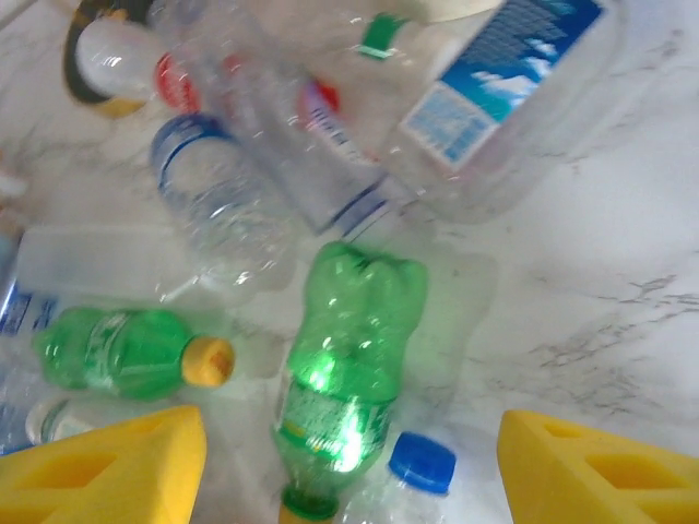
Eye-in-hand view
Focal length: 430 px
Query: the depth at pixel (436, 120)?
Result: I'd say 203 mm.
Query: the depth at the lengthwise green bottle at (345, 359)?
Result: I'd say 202 mm.
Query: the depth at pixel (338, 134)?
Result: I'd say 224 mm.
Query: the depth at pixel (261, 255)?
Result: I'd say 244 mm.
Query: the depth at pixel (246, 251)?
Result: I'd say 240 mm.
